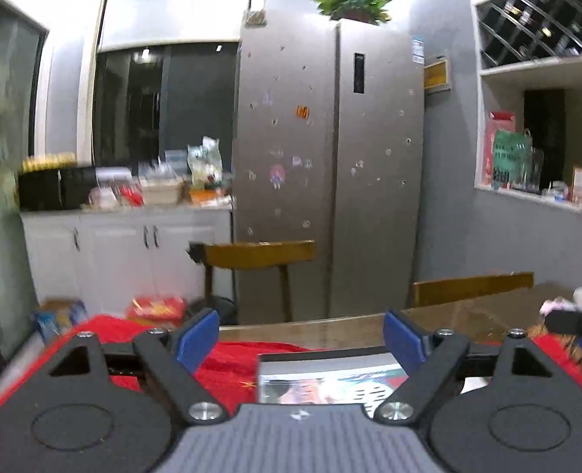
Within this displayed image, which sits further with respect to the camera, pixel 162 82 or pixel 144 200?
pixel 162 82

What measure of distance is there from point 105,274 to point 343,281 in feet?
4.56

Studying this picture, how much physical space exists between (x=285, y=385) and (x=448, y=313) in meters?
0.46

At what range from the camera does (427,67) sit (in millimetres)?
1520

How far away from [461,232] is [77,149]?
7.961 feet

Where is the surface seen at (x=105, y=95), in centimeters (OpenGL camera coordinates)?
(-135.0, 102.0, -192.1)

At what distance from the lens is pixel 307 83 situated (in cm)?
135.6

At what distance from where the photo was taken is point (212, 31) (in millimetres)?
1885

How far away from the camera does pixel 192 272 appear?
1.84 meters

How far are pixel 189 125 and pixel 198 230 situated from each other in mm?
782

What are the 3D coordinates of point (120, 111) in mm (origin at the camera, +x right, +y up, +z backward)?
(-1224, 893, -1982)

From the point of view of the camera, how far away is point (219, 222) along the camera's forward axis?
5.932 feet

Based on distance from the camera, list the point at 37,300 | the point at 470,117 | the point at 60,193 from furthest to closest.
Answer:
the point at 37,300, the point at 60,193, the point at 470,117

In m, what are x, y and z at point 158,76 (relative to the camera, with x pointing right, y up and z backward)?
(-0.942, 1.125, -1.959)

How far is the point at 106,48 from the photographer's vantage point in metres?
1.75

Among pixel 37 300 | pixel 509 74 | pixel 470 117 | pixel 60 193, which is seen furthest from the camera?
pixel 37 300

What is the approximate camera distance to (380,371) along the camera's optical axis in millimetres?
464

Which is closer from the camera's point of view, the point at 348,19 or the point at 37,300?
the point at 348,19

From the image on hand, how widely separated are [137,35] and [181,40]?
0.34 meters

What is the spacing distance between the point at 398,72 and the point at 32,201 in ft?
7.26

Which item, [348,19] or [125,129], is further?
[125,129]

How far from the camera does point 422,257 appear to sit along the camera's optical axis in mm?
1709

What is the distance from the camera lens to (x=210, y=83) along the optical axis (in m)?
2.01
